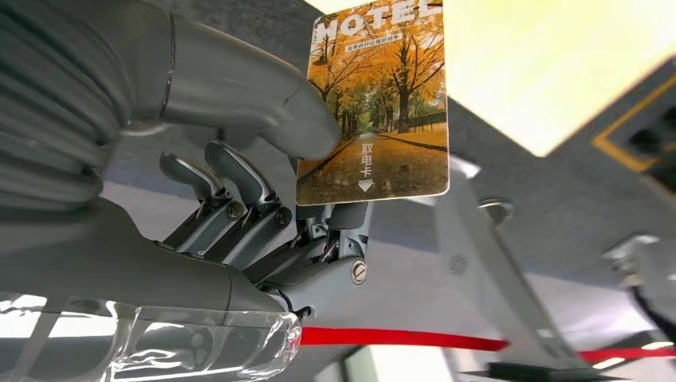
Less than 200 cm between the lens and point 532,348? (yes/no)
yes
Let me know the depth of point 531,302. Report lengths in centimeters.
107.4 cm
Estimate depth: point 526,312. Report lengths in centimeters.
106.2 cm
